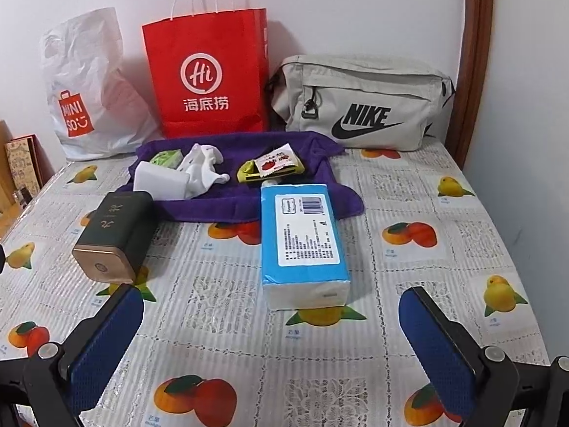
Question: If you wanted to hide one of these under the other, which would go underneath, the blue tissue pack or the grey nike bag @ 361,101?
Answer: the blue tissue pack

Question: From a fixed spot the same distance from both, which of the grey nike bag @ 361,101 or the blue tissue pack would need less zoom to fill the frame?
Answer: the grey nike bag

